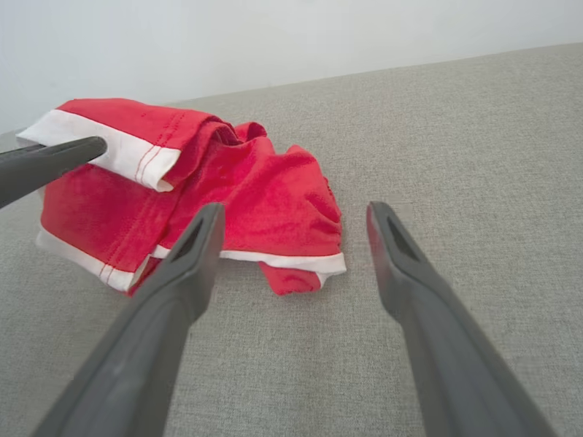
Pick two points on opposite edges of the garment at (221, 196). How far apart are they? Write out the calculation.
Real size ≈ 18.0 cm
Endpoints: (43, 194), (334, 198)
Size in pixels = √((334 − 43)² + (198 − 194)²) = 291 px
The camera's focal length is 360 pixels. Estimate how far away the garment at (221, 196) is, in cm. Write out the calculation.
Distance = focal length × real size / size in pixels = 360 × 18.0 / 291 = 22.3 cm
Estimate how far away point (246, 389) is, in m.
0.20
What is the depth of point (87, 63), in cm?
66.2
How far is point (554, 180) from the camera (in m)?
0.25
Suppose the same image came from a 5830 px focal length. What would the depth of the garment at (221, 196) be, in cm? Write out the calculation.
Distance = focal length × real size / size in pixels = 5830 × 18.0 / 291 = 360.6 cm
